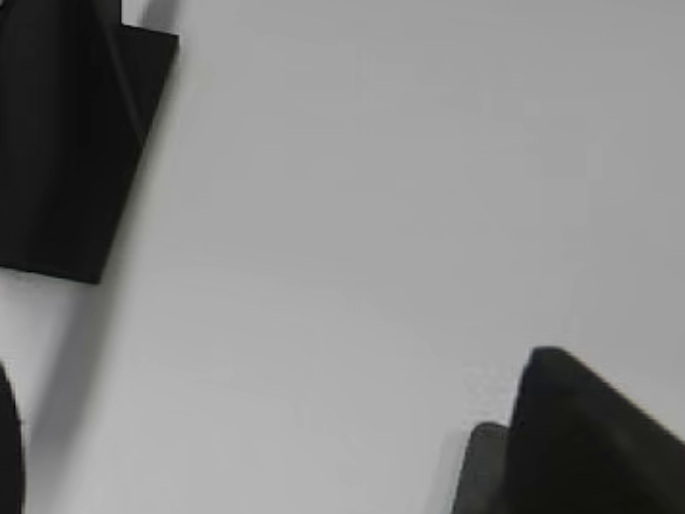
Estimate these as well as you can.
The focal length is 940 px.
1. how far do the fingers have to go forward to get to the black stand at (58, 57)
A rough figure will do.
27 centimetres
2. Need the left-right offset of the black stand at (58, 57) wrt the fingertips. A rough figure will do.
left: 8 centimetres
